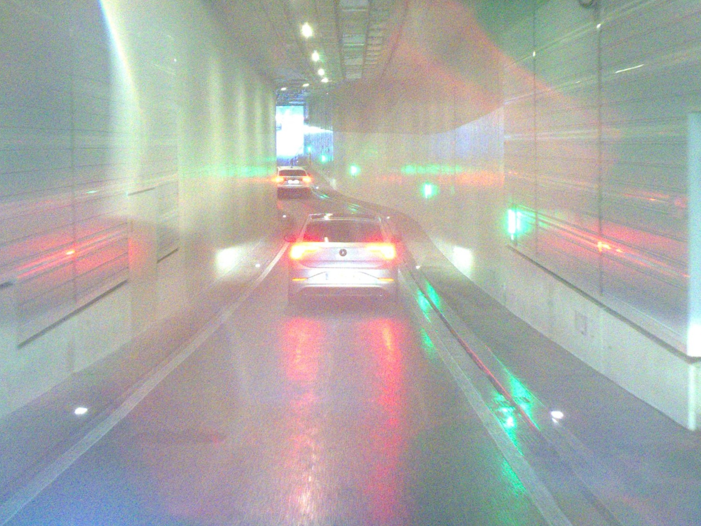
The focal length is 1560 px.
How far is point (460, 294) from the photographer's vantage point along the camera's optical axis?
89.7 feet

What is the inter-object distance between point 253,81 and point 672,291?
1019 inches

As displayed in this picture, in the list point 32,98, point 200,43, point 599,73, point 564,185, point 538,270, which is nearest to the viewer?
point 32,98

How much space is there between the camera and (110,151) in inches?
625

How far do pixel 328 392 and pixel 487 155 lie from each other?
23.9 feet

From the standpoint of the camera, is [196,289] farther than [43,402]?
Yes

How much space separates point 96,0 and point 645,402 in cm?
650

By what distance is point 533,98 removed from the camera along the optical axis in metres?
20.8

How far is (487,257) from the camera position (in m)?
29.1

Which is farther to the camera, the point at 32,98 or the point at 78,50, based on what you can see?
the point at 78,50

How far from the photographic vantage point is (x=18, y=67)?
456 inches

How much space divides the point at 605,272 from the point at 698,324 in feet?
13.2

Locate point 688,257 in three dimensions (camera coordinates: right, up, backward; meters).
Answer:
(2.38, 0.04, -10.97)

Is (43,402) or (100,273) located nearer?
(43,402)

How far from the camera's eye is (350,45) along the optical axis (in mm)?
32204

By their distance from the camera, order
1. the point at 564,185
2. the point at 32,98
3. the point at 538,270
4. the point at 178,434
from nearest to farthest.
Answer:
the point at 178,434, the point at 32,98, the point at 564,185, the point at 538,270

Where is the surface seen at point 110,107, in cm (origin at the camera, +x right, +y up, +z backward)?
(-242, 156, -1580)

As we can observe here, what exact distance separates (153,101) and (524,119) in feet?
18.1

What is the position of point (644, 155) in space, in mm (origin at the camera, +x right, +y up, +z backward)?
(2404, 872, -12781)

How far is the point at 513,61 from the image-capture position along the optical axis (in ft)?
77.1

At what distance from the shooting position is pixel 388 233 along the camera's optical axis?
23.1m

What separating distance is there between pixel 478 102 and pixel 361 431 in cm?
1015

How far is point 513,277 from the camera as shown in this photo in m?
24.4
